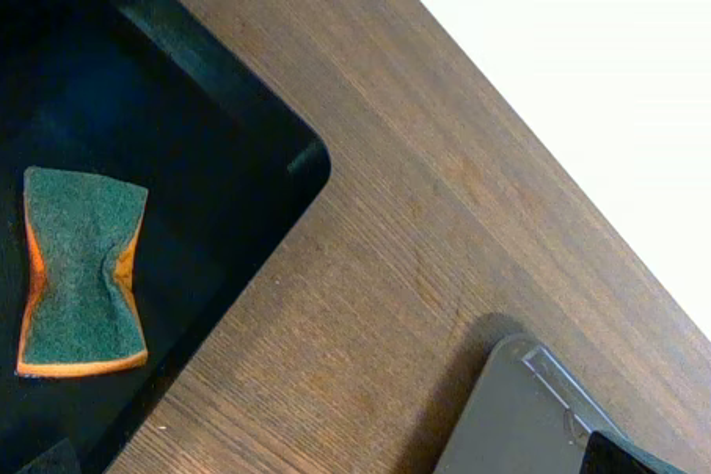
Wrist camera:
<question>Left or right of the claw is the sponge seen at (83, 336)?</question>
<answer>left</answer>
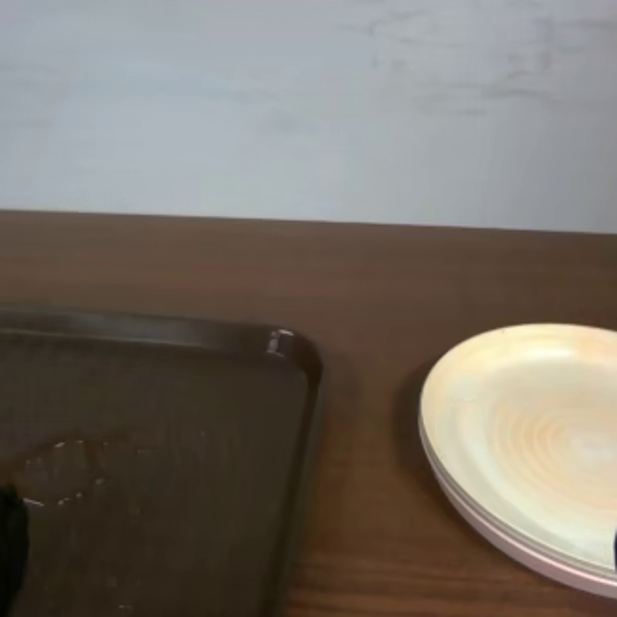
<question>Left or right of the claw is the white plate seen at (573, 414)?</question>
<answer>right</answer>
